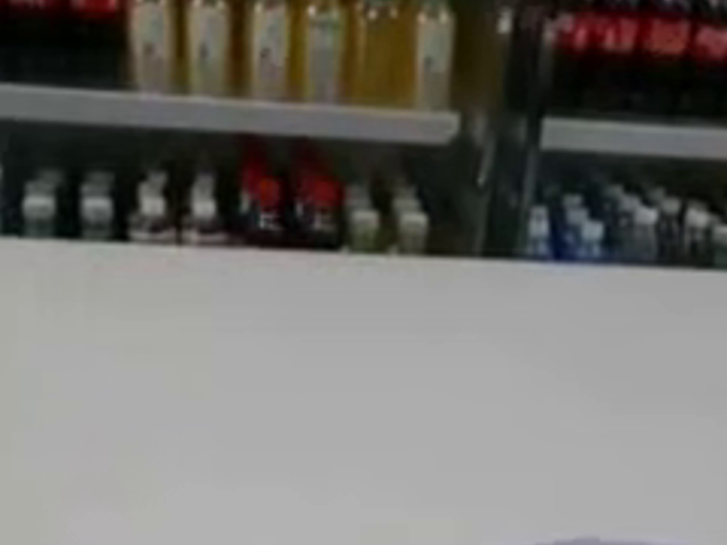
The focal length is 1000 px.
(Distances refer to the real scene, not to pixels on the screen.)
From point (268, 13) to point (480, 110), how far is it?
294mm

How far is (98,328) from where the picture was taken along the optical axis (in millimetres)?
466

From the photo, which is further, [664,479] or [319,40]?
[319,40]

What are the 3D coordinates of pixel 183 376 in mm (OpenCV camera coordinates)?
(-77, 45, 430)

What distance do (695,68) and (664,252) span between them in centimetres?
26.6

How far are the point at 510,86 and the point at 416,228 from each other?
0.25 metres

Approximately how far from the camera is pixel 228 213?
1.42 meters

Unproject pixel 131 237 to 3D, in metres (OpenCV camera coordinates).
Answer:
(-0.307, -0.043, 1.356)

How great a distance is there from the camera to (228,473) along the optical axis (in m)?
0.36

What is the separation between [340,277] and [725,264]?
110.1 centimetres

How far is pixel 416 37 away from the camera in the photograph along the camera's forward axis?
1339 mm

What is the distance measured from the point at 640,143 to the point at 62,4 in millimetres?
777

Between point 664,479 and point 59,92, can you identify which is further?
point 59,92

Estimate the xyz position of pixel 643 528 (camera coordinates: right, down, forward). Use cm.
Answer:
(10.2, 9.3, 35.1)

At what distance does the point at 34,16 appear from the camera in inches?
49.74

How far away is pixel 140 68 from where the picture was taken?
1297mm

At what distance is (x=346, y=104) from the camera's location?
135.6 centimetres

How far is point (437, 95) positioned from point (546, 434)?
0.99 metres

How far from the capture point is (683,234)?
57.68 inches

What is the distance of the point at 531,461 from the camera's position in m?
0.39
